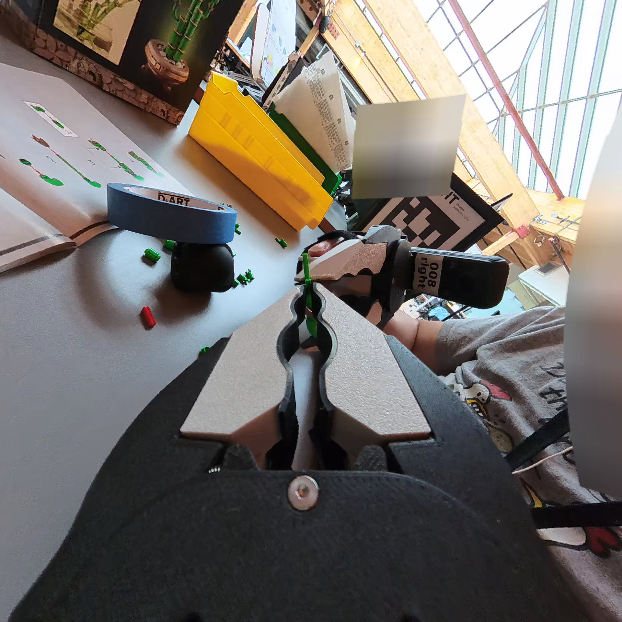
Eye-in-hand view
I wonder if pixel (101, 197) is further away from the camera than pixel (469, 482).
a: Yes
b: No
a
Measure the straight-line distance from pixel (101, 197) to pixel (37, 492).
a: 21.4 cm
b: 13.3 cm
a
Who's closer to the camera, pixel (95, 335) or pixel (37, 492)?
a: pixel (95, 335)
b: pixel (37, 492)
b
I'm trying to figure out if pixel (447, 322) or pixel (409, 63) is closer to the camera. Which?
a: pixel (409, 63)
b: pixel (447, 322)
b
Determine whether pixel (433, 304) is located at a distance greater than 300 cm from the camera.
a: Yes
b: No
a
